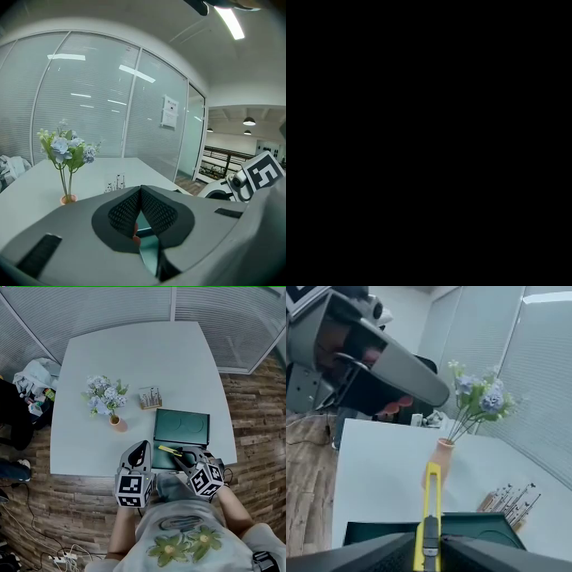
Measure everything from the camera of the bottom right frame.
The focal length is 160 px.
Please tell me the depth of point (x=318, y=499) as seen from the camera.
100.7 centimetres

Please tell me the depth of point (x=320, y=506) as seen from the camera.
95.2 centimetres

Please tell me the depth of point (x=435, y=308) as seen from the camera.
260.0 centimetres

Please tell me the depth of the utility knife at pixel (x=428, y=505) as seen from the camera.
12.2 centimetres

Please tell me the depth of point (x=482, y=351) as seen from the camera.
145.9 centimetres

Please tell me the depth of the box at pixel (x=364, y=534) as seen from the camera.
19.0 centimetres

